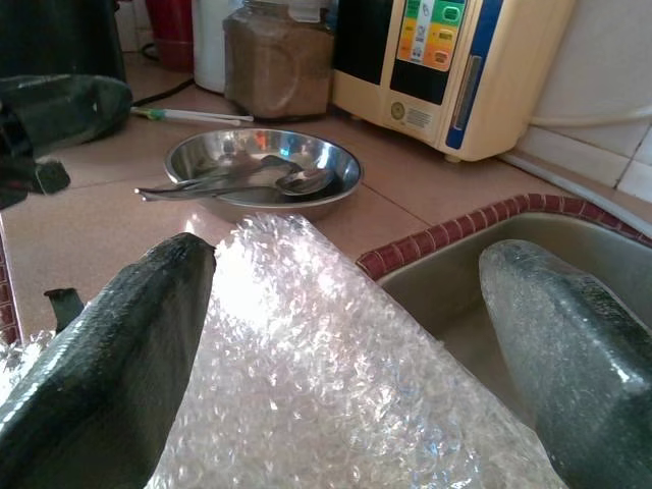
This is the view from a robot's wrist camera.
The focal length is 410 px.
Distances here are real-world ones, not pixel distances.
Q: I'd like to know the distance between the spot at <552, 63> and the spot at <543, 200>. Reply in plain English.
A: The Euclidean distance from the spot at <552, 63> to the spot at <543, 200> measures 18.2 centimeters.
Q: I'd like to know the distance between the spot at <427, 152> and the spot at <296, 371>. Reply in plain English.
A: The Euclidean distance from the spot at <427, 152> to the spot at <296, 371> measures 38.9 centimeters.
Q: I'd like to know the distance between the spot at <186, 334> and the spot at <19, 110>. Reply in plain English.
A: The Euclidean distance from the spot at <186, 334> to the spot at <19, 110> measures 14.1 centimeters.
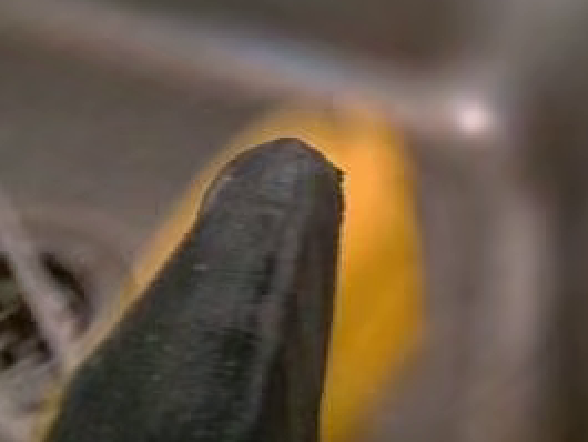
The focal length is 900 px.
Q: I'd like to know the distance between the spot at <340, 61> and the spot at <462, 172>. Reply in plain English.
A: The Euclidean distance from the spot at <340, 61> to the spot at <462, 172> measures 7.4 centimeters.
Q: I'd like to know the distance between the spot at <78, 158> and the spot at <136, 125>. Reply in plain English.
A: The Euclidean distance from the spot at <78, 158> to the spot at <136, 125> measures 2.9 centimeters.
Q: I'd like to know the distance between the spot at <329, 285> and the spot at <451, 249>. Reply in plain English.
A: The Euclidean distance from the spot at <329, 285> to the spot at <451, 249> measures 30.7 centimeters.
